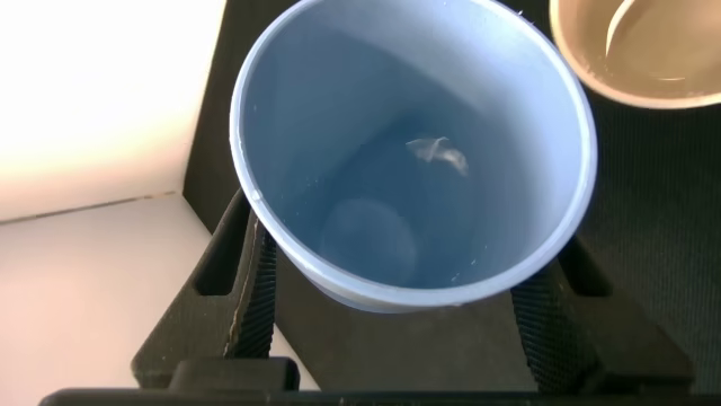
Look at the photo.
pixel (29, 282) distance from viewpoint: 42 centimeters.
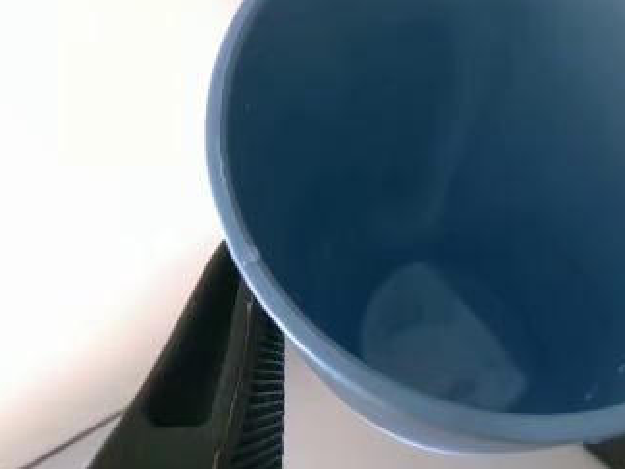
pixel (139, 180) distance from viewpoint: 49 centimeters.
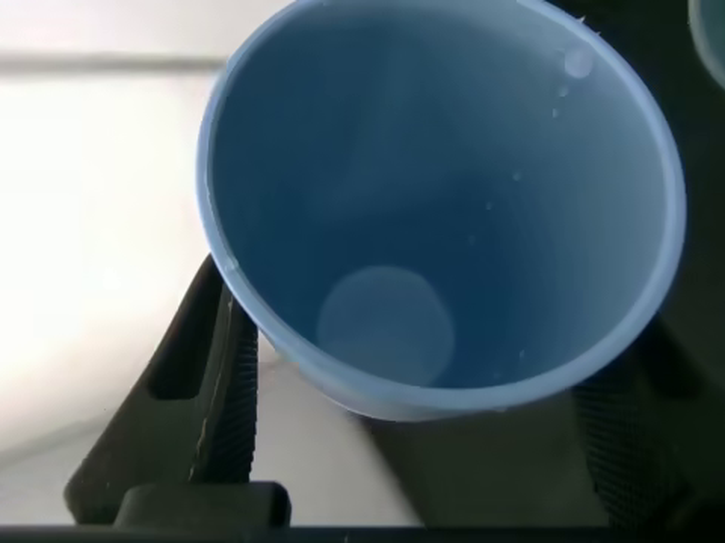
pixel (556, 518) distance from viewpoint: 35 centimeters.
